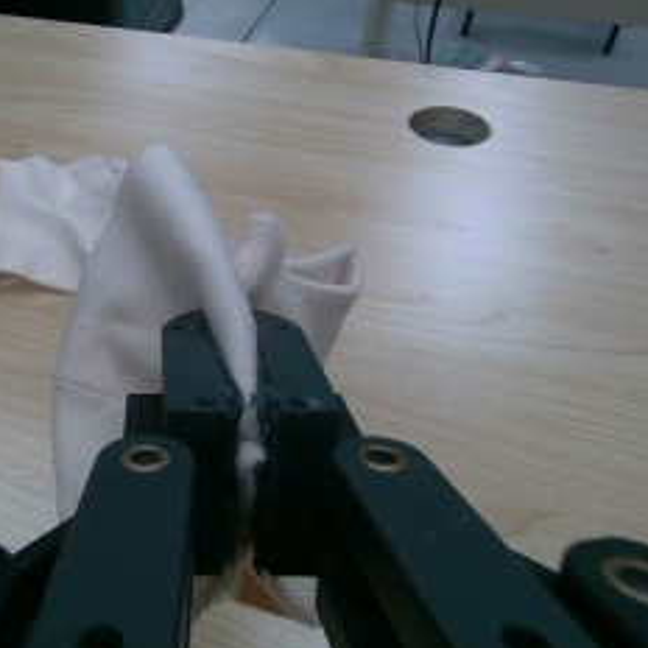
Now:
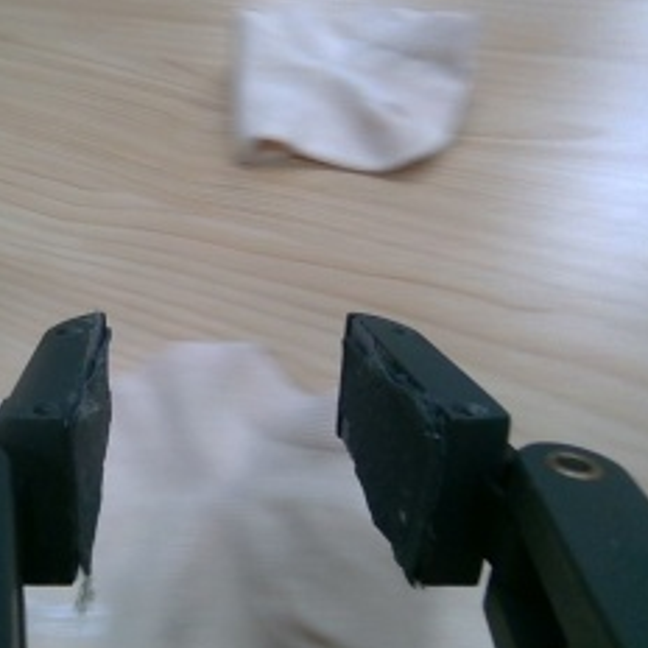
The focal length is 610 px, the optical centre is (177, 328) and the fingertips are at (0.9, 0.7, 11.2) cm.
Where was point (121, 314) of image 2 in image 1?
out of view
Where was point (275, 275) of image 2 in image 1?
out of view
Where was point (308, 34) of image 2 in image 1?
[45, 182]
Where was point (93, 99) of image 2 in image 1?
out of view
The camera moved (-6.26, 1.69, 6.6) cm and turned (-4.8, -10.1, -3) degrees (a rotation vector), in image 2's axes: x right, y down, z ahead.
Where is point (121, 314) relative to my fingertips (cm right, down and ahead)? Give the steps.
Same point in image 1: out of view, so can't triangulate
Depth by eye ≈ 20.0 cm
Right of the camera = (x - centre x) * depth / focal length = (121 - 177) * 20.0 / 610 = -1.8 cm
Down from the camera = (y - centre y) * depth / focal length = (314 - 328) * 20.0 / 610 = -0.5 cm
Offset = (right, down, depth) - fingertips = (-1.8, -0.5, 20.0) - (0.9, 0.7, 11.2) = (-2.7, -1.2, 8.8) cm
If I closed now, would that point be between the fingertips? no
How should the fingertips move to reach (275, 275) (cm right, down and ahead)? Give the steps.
Same point in image 1: out of view, so can't triangulate
Depth by eye ≈ 20.1 cm
Right of the camera = (x - centre x) * depth / focal length = (275 - 177) * 20.1 / 610 = 3.2 cm
Down from the camera = (y - centre y) * depth / focal length = (275 - 328) * 20.1 / 610 = -1.7 cm
Offset = (right, down, depth) - fingertips = (3.2, -1.7, 20.1) - (0.9, 0.7, 11.2) = (2.3, -2.4, 8.9) cm
If I closed now, would that point be between the fingertips? no
